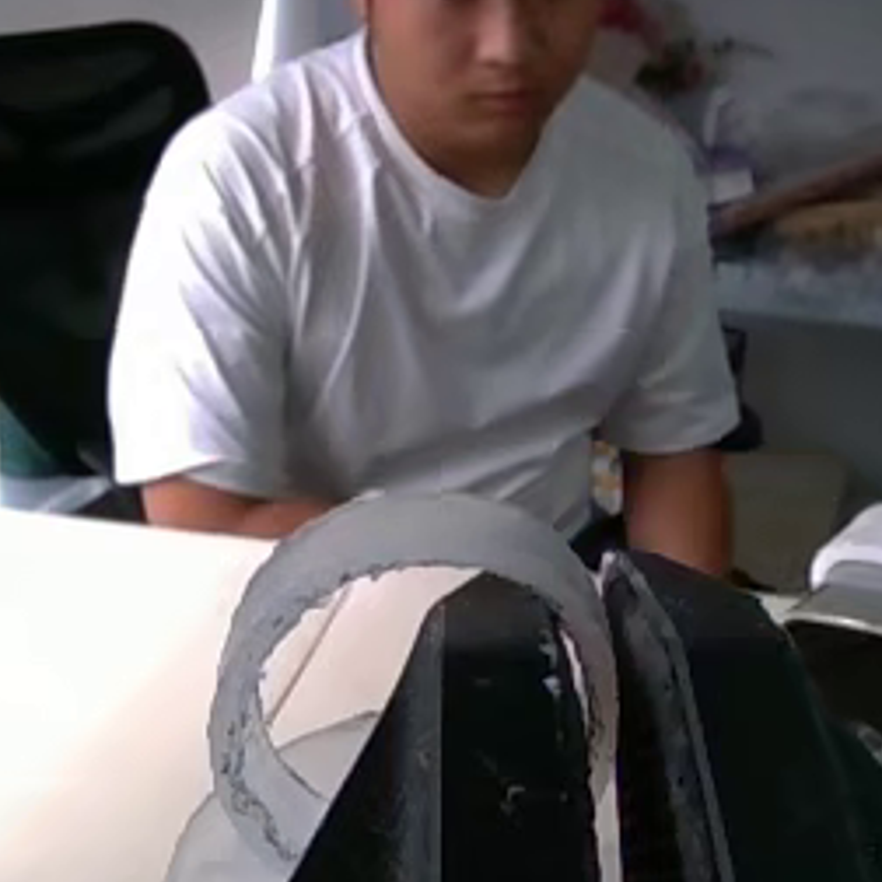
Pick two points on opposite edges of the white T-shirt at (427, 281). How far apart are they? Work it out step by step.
True size ≈ 46.5 cm
Endpoints: (134, 251), (716, 311)
Size in pixels = √((716 - 134)² + (311 - 251)²) = 585 px
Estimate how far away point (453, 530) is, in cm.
9.3
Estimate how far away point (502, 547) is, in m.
0.09
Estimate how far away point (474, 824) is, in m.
0.07
